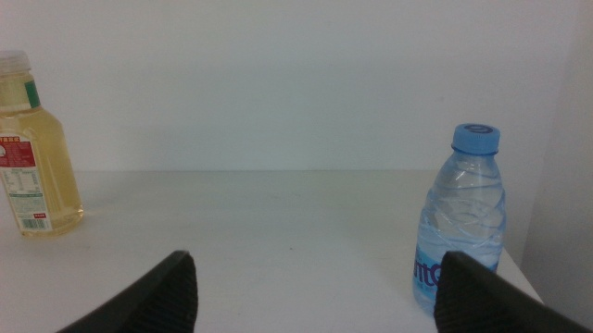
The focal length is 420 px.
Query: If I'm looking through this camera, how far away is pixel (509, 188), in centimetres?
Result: 66.5
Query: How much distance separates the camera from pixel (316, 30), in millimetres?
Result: 573
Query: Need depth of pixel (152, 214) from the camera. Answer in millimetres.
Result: 545
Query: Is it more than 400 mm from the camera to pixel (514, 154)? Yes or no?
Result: Yes
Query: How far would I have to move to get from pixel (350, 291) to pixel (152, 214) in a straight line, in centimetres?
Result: 28.6
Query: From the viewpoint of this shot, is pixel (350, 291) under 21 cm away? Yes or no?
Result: No
